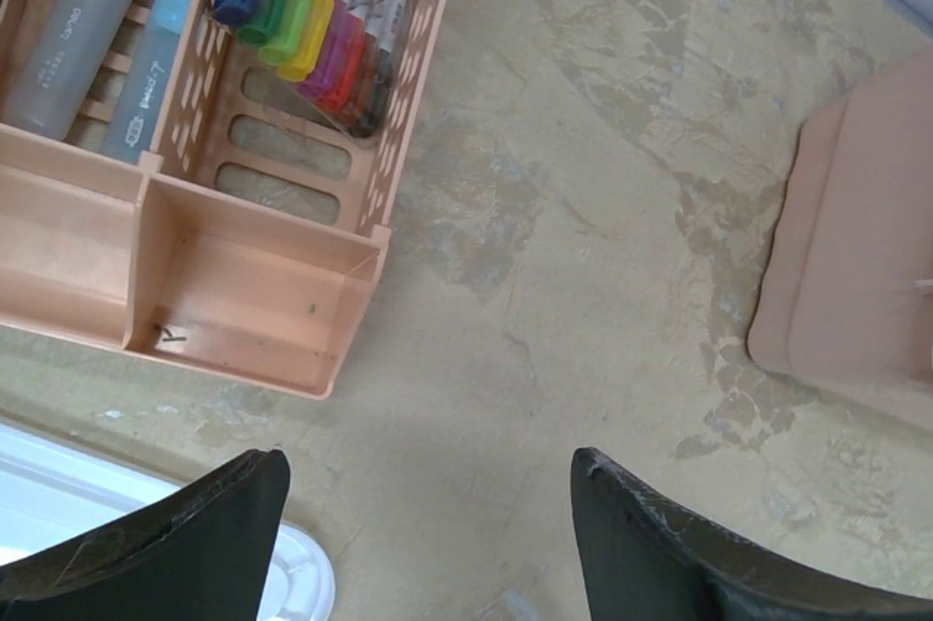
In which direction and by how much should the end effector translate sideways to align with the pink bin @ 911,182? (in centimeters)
right 22.1 cm
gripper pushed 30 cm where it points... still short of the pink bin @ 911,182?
no
